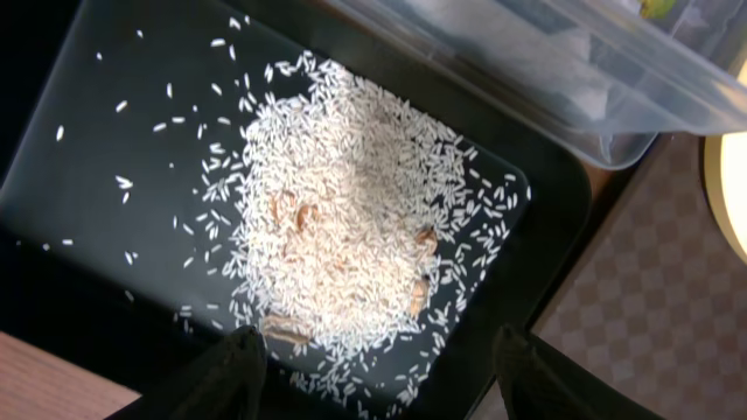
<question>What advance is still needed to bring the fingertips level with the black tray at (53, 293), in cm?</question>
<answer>8.2 cm</answer>
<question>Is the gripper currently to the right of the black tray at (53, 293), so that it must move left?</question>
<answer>Yes</answer>
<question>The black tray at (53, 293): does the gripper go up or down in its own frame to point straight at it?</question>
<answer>Down</answer>
